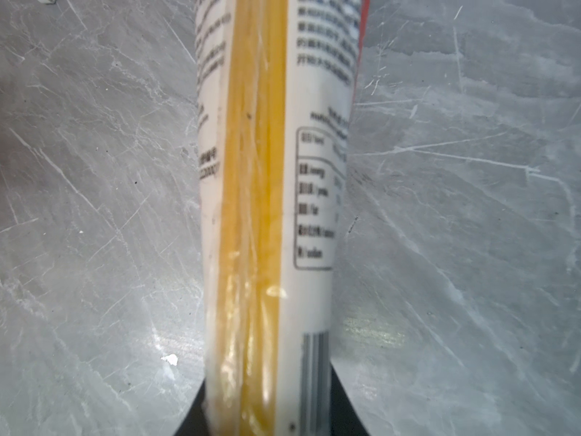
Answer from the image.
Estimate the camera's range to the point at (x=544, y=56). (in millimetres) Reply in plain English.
The camera is separated from the point at (x=544, y=56) by 191 mm.
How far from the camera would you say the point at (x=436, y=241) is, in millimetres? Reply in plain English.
The point at (x=436, y=241) lies at roughly 184 mm from the camera.
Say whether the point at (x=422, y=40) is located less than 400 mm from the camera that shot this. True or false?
true
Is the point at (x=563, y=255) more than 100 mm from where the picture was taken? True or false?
true
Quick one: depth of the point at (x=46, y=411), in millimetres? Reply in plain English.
The point at (x=46, y=411) has a depth from the camera of 193 mm.
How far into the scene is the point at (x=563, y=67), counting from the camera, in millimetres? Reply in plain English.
From the lens, the point at (x=563, y=67) is about 189 mm away.
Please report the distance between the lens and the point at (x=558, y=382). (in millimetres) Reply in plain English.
The point at (x=558, y=382) has a depth from the camera of 173 mm.
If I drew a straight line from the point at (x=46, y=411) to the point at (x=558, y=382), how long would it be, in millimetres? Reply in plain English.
The actual distance between the point at (x=46, y=411) and the point at (x=558, y=382) is close to 378 mm.
